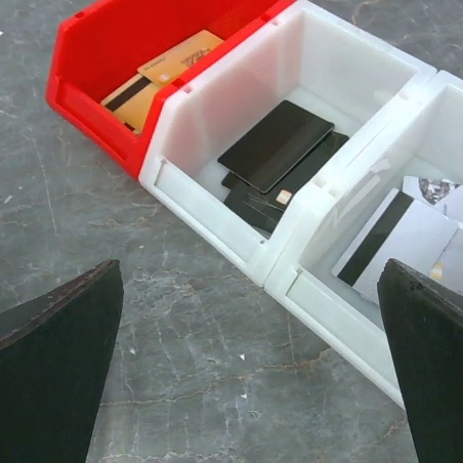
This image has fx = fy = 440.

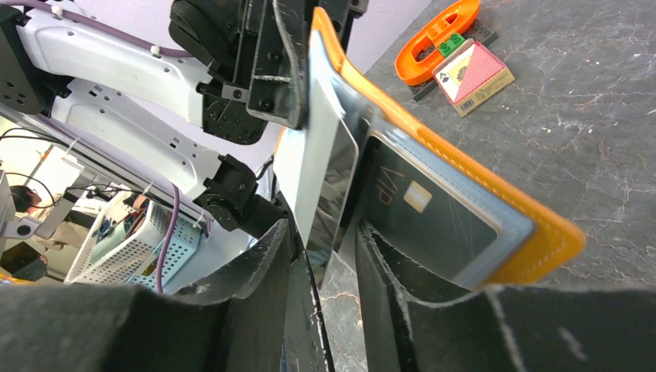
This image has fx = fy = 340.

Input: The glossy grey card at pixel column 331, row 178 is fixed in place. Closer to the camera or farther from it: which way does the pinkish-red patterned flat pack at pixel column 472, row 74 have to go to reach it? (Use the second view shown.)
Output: closer
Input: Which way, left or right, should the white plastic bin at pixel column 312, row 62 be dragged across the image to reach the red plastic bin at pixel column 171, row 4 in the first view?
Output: left
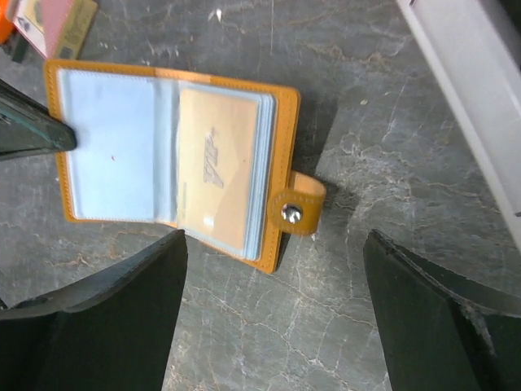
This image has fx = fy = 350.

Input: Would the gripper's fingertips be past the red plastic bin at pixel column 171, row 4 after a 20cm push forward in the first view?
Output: no
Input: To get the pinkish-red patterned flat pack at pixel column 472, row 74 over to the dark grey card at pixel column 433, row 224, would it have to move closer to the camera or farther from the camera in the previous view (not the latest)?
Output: closer
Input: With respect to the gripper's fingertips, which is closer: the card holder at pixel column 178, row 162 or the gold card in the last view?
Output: gold card
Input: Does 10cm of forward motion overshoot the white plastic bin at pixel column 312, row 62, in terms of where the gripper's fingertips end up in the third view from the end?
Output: no
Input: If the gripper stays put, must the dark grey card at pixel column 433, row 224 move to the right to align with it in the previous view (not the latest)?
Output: no
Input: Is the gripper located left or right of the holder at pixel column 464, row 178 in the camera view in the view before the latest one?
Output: left
